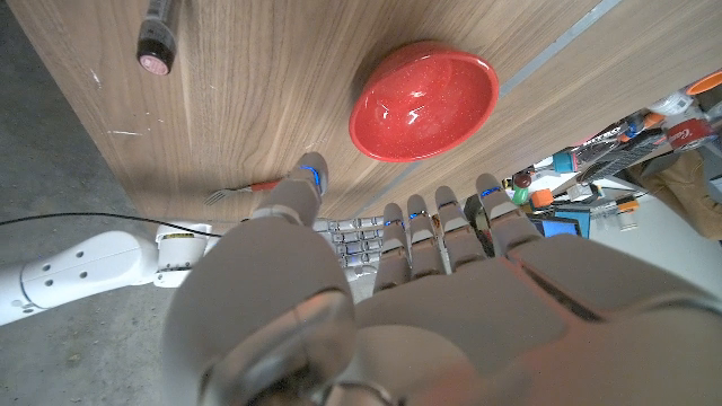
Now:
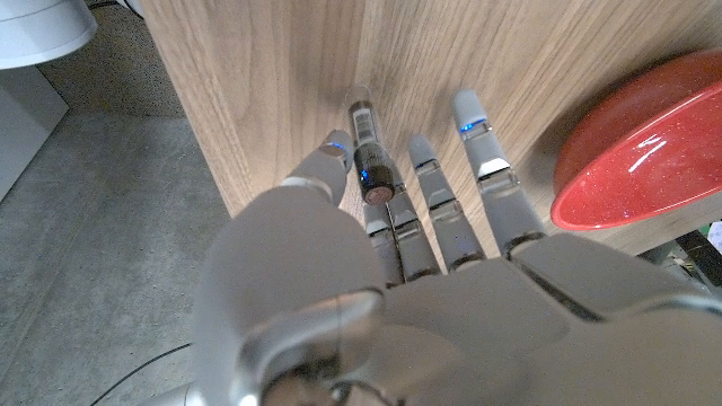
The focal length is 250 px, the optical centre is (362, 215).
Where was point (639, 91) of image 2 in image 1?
[390, 57]
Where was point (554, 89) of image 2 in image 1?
[351, 40]
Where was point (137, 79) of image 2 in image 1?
out of view
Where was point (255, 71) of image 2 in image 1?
out of view
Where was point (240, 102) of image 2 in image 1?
out of view
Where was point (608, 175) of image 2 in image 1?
[403, 124]
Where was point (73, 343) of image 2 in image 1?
out of view
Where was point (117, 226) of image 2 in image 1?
out of view
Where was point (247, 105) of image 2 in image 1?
out of view
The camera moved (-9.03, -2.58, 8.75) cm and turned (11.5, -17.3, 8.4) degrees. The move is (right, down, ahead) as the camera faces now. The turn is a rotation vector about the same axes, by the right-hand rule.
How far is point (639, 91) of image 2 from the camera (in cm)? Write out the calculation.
Match in image 1: (390, 57)
Lens distortion: small, but non-square pixels can throw off triangulation
Depth ≈ 15.7 cm
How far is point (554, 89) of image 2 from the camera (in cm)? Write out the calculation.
Match in image 1: (351, 40)
Lens distortion: small, but non-square pixels can throw off triangulation
Depth ≈ 18.0 cm
